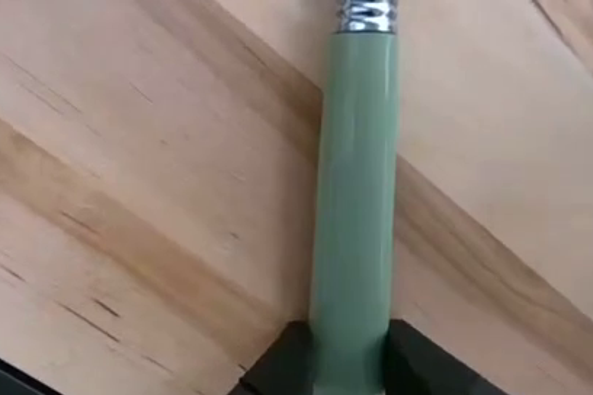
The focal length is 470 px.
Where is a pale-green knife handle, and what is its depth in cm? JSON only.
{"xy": [352, 269], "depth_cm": 8.5}
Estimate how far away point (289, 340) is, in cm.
9.4
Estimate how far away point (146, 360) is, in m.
0.099
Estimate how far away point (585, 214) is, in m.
0.093
